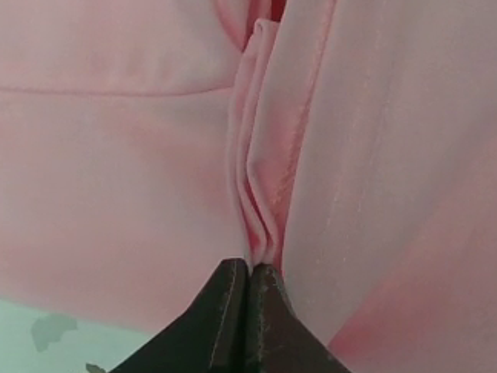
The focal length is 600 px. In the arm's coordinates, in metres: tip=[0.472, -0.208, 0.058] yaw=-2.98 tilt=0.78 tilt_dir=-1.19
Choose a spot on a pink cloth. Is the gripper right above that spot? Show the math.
Pink cloth: pixel (258, 188)
Where the gripper would land: (267, 257)
Offset right in the image ≈ -0.003 m
Offset up in the image ≈ 0.020 m
Image right, in the arm's axes = (cos(yaw), sin(yaw)) = (cos(-2.98), sin(-2.98)) = (-0.987, -0.161)
Image up, in the arm's axes = (-sin(yaw), cos(yaw)) = (0.161, -0.987)
Move = offset right × image right + offset up × image up = -0.003 × (-0.987, -0.161) + 0.020 × (0.161, -0.987) = (0.006, -0.019) m
Target = tip + move = (0.472, -0.208) + (0.006, -0.019) = (0.478, -0.227) m
Length of the move = √(0.006² + (-0.019)²) = 0.01992 m
Lined up (within 0.02 m)? 0.01992 < 0.02, so yes
